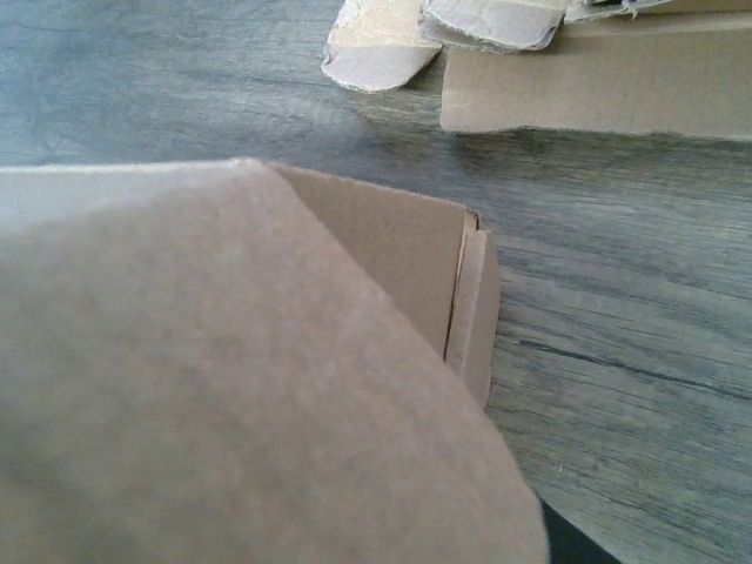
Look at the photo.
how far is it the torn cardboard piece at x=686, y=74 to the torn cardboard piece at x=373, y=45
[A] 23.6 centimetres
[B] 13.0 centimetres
B
